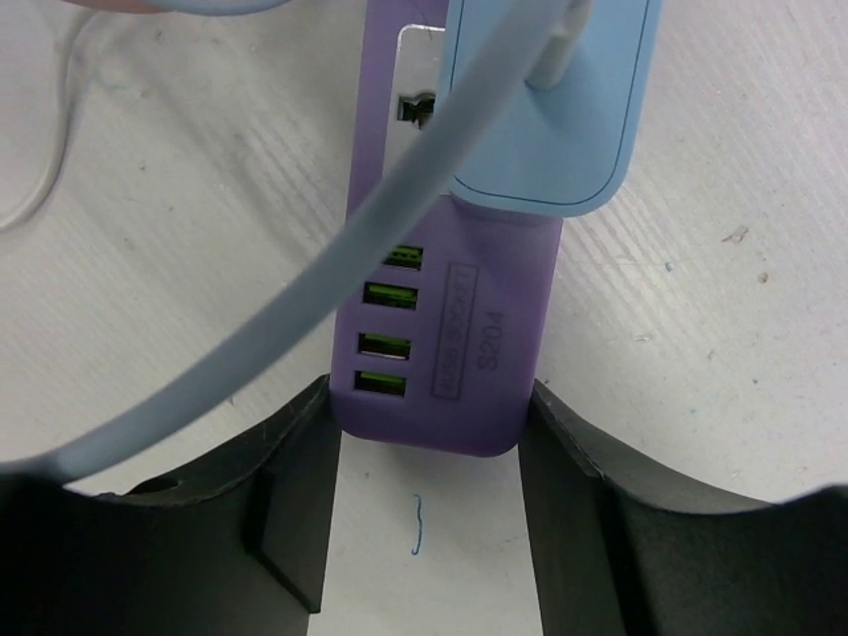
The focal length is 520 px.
1. In 'the purple power strip at x=475, y=323 is ___ the camera than the light blue plug at x=554, y=158', which phrase, closer to or farther from, would make the sentence right? Answer in JSON.
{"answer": "farther from"}
2. If the image were mirrored left to right before planning, on which side, left or right, would the light blue plug at x=554, y=158 appear? Answer in JSON.
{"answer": "left"}
